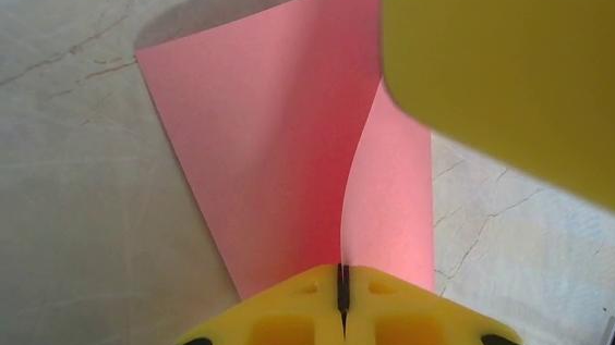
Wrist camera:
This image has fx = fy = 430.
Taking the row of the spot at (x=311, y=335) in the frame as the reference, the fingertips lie above it.
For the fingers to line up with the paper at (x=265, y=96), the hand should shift 0.02 metres left.
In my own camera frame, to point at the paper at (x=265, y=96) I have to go up.
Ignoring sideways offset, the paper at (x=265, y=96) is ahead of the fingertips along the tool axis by 0.02 metres.
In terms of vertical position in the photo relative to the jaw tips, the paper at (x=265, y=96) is further up.
